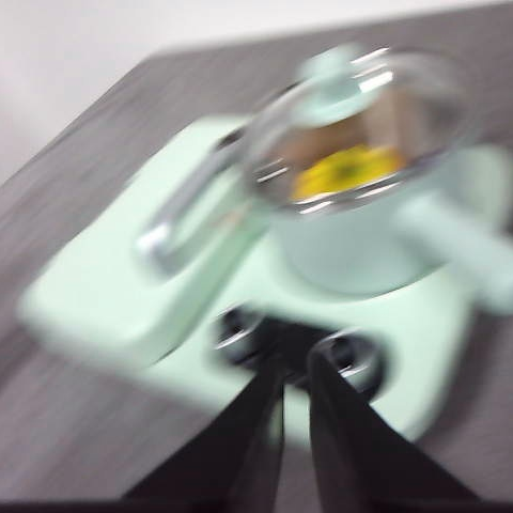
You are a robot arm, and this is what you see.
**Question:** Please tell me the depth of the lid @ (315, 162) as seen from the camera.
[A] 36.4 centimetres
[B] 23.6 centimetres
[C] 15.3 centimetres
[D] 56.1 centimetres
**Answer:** A

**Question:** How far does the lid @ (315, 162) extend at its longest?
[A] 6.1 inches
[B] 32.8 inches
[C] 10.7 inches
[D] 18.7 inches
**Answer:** A

